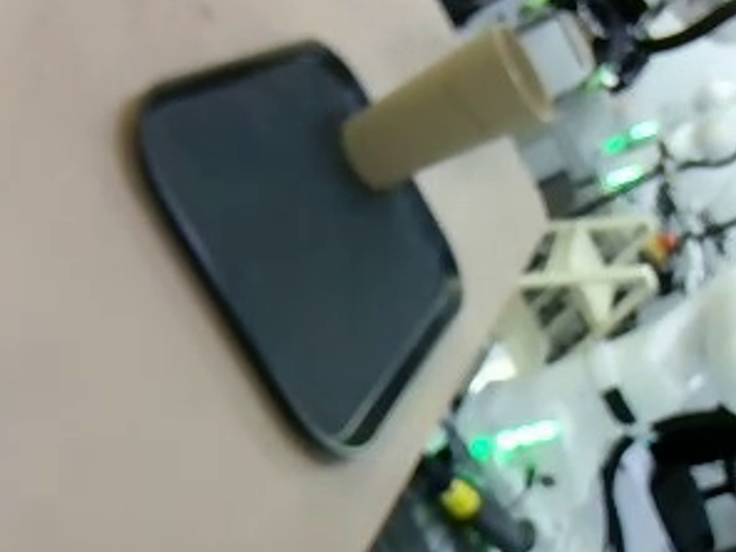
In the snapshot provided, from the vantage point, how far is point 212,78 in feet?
2.00

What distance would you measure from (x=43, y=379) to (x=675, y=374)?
809 millimetres

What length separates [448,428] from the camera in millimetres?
1024

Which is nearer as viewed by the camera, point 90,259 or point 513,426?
point 90,259

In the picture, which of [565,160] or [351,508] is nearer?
[351,508]

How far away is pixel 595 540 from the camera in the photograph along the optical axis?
124.4 cm

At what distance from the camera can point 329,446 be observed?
1.771 ft

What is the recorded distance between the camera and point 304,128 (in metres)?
0.71

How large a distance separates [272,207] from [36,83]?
0.20m

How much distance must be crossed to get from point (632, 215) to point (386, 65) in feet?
5.78

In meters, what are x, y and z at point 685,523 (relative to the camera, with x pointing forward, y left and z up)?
(3.030, -1.131, -0.874)

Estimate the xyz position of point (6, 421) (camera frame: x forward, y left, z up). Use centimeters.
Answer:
(36.9, 15.7, -6.0)

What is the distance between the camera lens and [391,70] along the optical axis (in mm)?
914

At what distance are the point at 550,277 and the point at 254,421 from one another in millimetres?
1782

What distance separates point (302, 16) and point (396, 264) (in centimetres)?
24.2

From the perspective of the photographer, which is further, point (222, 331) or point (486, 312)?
point (486, 312)

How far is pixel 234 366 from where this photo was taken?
52.0 cm

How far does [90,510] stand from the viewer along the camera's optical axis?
15.22 inches

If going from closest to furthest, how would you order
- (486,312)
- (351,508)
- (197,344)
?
(197,344) < (351,508) < (486,312)

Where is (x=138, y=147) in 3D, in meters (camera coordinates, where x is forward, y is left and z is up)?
(0.518, 0.134, 0.076)

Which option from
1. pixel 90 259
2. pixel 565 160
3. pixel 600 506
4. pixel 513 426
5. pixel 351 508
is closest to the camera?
pixel 90 259

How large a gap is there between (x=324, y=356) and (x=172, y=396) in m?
0.15

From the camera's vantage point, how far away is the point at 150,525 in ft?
1.36
